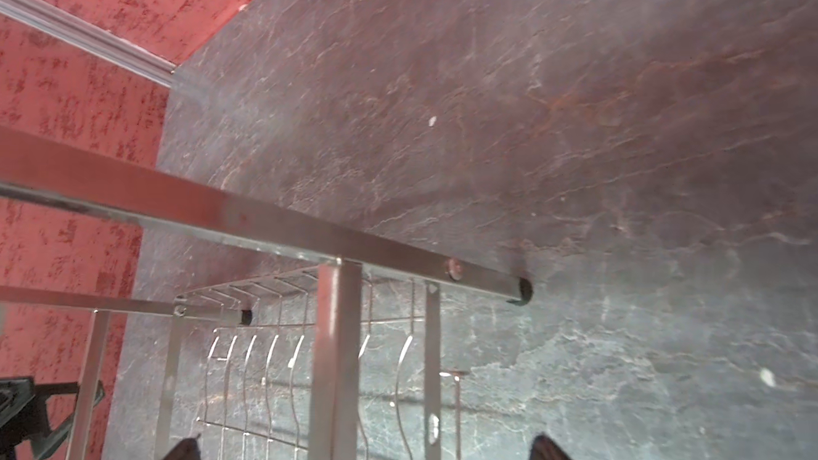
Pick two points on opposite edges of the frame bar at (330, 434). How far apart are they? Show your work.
True size ≈ 1.6 cm
Opposite edges: (309, 434), (355, 436)
Apparent size = √((355 − 309)² + (436 − 434)²) = 46 px
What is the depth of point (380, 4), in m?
0.402
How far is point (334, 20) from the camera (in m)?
0.454
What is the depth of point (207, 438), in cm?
47.7
